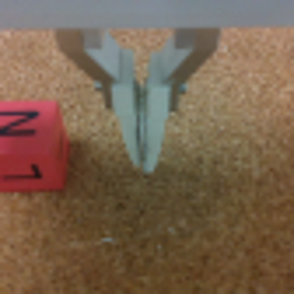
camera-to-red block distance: 0.174 meters
